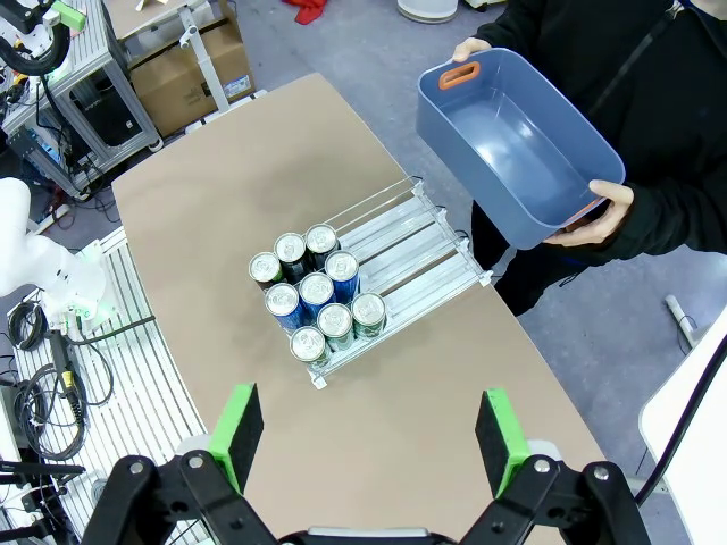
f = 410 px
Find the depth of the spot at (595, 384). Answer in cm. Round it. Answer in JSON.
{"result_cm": 156}
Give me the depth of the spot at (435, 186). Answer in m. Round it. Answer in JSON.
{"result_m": 1.86}
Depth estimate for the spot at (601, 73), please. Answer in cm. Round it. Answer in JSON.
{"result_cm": 47}
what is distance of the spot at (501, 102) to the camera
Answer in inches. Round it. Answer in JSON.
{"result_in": 23}
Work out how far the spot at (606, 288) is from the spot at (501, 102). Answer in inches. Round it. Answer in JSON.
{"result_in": 57}
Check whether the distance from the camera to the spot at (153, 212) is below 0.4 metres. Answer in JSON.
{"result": false}
